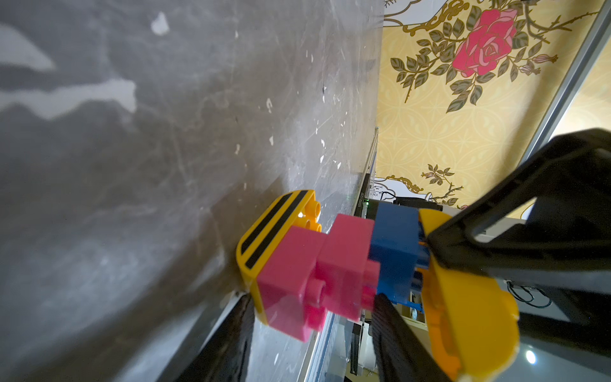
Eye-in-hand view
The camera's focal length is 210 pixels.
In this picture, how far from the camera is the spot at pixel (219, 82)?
It's 7.6 centimetres away.

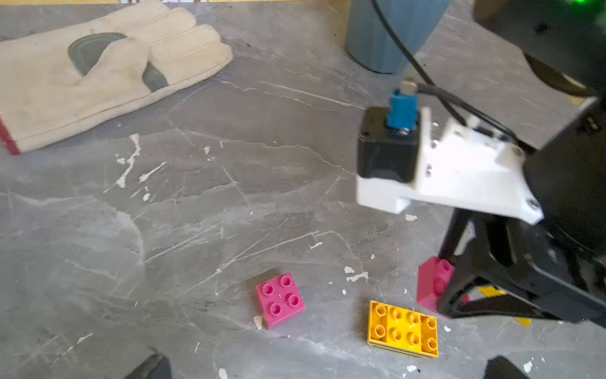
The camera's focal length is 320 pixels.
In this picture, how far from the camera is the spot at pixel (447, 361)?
It's 28.0 centimetres away.

